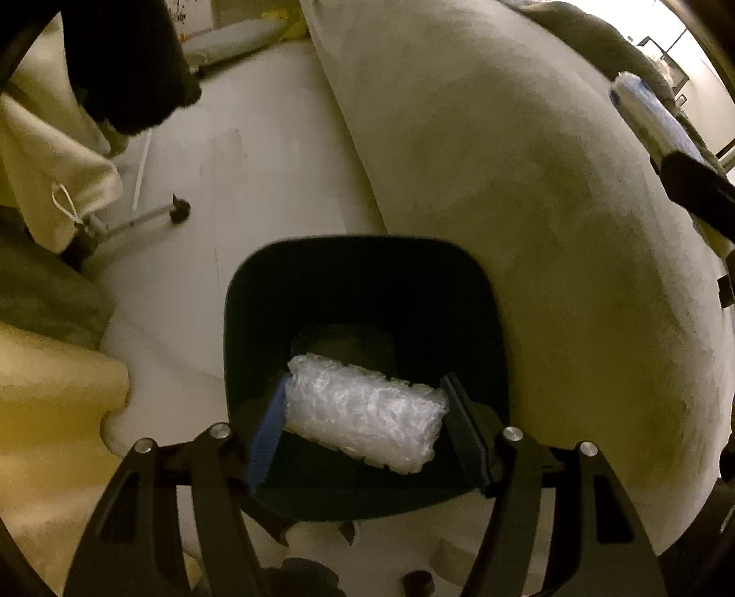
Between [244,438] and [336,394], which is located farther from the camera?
[336,394]

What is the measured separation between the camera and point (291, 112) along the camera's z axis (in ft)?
1.956

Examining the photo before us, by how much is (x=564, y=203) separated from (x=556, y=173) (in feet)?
0.074

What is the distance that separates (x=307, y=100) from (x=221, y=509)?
0.839 meters

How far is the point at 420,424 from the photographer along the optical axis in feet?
0.298

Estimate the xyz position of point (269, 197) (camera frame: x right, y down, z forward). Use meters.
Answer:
(-0.194, -0.217, 0.522)

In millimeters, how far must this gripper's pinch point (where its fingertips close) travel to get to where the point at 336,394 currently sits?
33

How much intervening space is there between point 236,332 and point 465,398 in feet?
0.520

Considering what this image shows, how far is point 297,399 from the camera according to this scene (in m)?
0.100

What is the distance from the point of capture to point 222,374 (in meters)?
0.428

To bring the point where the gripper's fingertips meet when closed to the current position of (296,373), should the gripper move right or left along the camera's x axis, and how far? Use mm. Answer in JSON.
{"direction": "left", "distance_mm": 27}

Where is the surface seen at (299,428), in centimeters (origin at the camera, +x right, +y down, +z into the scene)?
(-2.5, 4.8, 10.0)

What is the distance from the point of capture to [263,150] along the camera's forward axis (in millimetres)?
551

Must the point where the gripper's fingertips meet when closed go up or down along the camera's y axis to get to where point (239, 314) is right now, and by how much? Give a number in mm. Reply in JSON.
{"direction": "up", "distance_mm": 27}

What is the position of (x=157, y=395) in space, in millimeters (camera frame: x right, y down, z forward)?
(-382, 168, 396)

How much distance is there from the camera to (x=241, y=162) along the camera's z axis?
21.08 inches

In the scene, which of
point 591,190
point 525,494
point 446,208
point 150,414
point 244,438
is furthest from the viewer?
point 150,414

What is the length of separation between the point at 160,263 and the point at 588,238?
64.0cm

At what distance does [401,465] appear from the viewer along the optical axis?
89 mm

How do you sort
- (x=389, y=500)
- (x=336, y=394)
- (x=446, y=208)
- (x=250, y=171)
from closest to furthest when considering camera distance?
(x=336, y=394) → (x=389, y=500) → (x=446, y=208) → (x=250, y=171)

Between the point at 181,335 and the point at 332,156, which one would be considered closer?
the point at 181,335

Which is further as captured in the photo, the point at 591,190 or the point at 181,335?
the point at 181,335

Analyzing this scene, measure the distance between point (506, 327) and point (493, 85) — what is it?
8.55 inches

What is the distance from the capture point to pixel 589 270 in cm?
14.1

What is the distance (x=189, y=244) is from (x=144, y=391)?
0.303m

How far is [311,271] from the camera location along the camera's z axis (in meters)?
0.252

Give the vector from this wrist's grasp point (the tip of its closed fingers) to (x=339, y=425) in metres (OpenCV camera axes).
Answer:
(-0.009, 0.008, -0.037)
